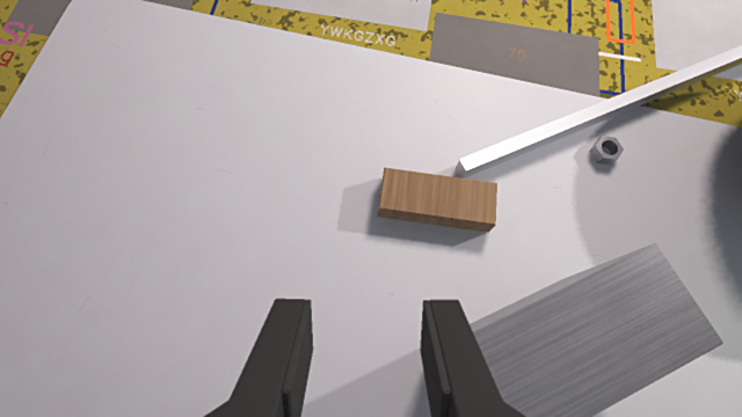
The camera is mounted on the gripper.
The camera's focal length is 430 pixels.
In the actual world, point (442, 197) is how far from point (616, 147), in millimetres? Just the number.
125
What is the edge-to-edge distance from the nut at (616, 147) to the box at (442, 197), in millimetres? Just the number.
76
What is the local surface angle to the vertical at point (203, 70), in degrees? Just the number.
90
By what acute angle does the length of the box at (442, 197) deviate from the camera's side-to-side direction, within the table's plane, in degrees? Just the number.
8
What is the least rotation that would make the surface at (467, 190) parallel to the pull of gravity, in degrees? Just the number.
90
